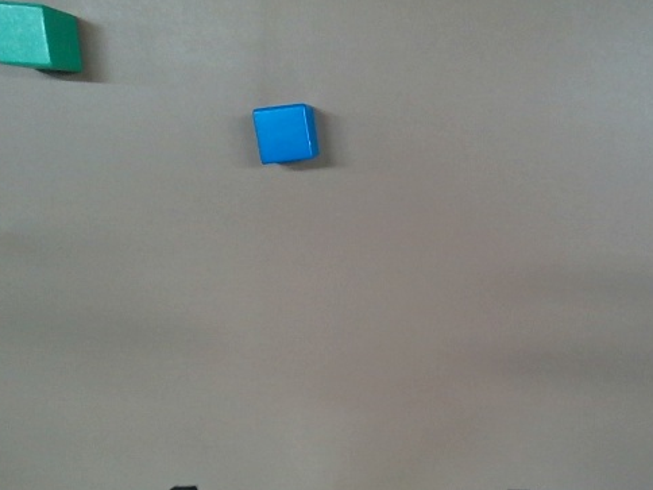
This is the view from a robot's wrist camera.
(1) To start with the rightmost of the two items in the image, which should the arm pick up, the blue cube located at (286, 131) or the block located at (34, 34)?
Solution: the blue cube
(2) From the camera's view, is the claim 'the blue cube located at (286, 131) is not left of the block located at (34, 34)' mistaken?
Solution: no
